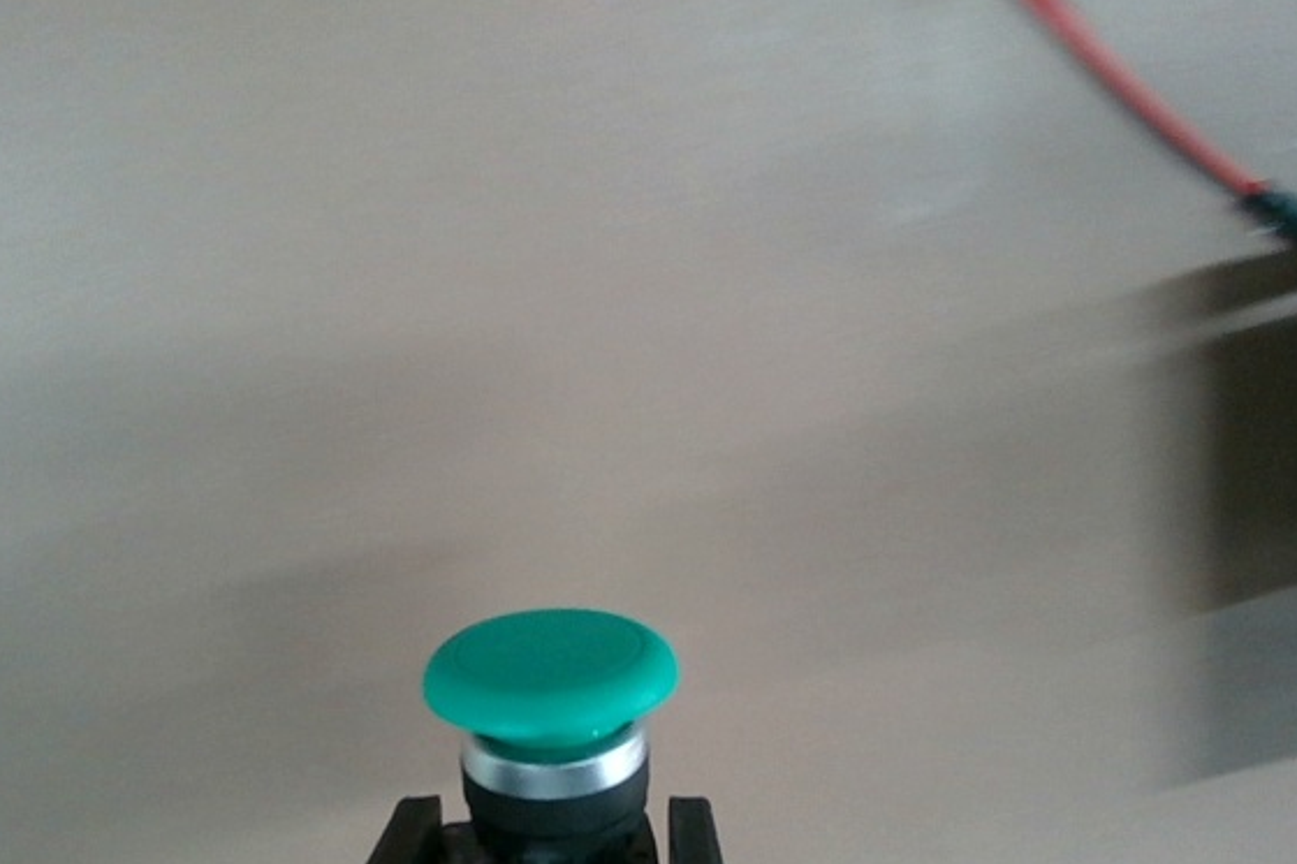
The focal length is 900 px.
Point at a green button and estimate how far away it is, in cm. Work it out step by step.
Position in the image: (540, 677)
Endpoints: (424, 678), (675, 678)
Size in pixels = 675 - 424 = 251 px
True size ≈ 3.7 cm
Depth = focal length * true size / size in pixels = 900 * 3.7 / 251 = 13.3 cm
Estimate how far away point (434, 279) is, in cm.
24.2
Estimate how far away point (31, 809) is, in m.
0.281
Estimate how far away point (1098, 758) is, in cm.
32.1
